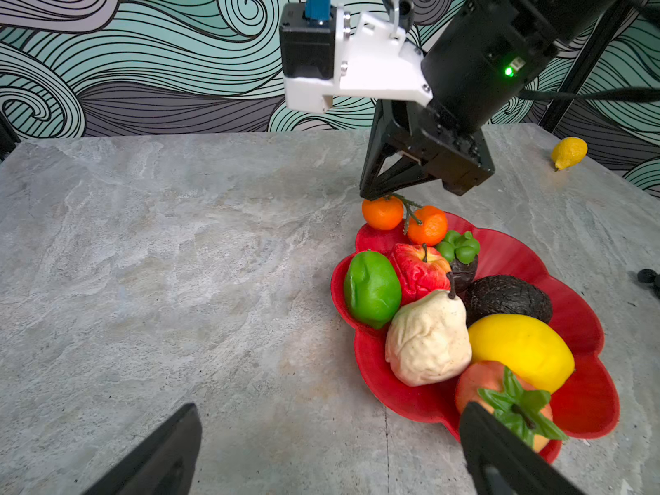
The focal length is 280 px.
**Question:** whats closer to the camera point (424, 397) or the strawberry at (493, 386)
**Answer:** The strawberry at (493, 386) is closer to the camera.

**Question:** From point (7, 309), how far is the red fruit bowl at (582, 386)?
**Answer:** Around 54 cm.

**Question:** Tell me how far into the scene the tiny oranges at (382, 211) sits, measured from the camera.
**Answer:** I'd say 29 cm.

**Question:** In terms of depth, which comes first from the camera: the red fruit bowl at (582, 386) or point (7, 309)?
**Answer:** The red fruit bowl at (582, 386) is the nearer one.

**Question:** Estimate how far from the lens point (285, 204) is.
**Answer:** 42 cm or so.

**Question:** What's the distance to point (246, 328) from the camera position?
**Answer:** It's roughly 28 cm from the lens.

